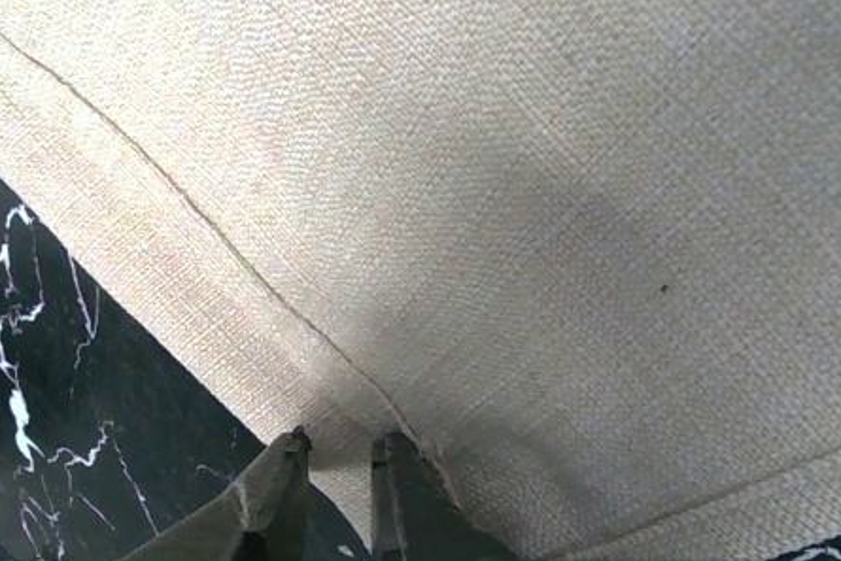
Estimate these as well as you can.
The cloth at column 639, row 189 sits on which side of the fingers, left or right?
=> Right
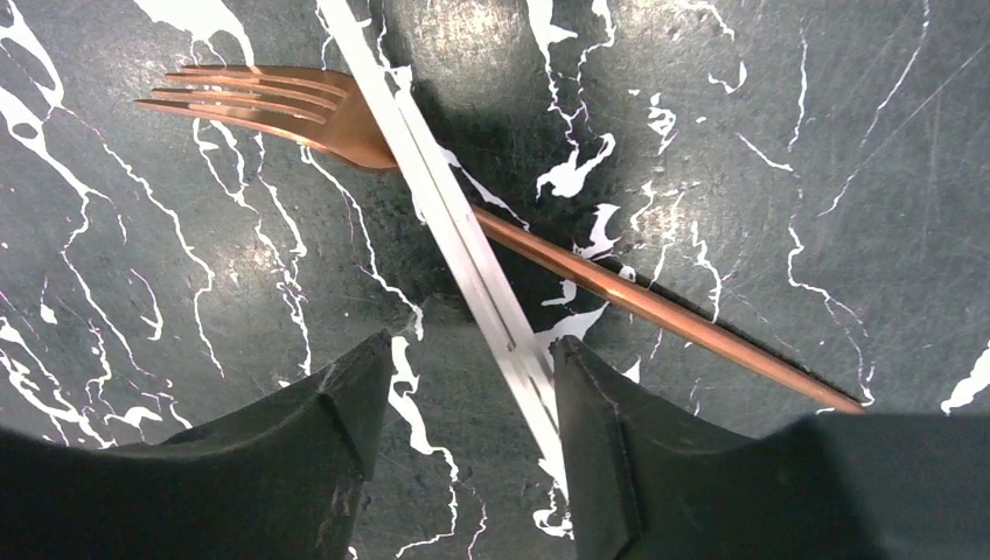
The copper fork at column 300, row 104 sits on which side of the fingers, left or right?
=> Left
